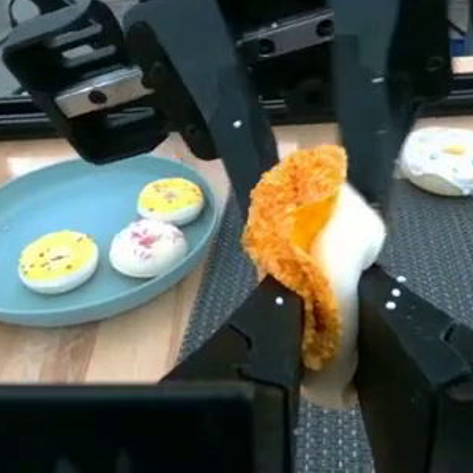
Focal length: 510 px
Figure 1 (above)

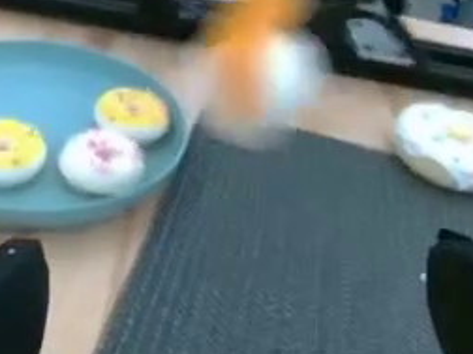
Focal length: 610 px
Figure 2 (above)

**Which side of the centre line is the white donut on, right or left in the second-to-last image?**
left

